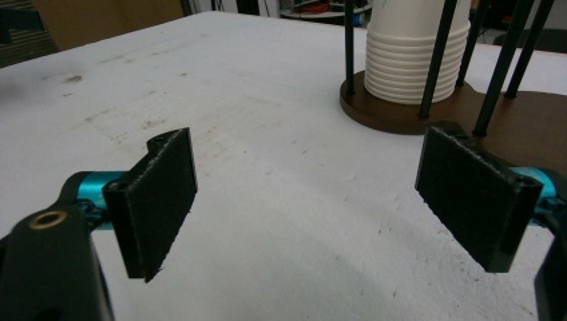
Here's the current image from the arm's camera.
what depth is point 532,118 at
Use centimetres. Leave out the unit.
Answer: 19.6
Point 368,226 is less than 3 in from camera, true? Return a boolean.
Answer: False
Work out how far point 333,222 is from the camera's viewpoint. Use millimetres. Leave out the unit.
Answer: 160
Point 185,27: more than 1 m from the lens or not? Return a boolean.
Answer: False
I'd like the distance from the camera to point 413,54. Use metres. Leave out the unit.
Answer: 0.201
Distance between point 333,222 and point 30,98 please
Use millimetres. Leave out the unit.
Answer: 394
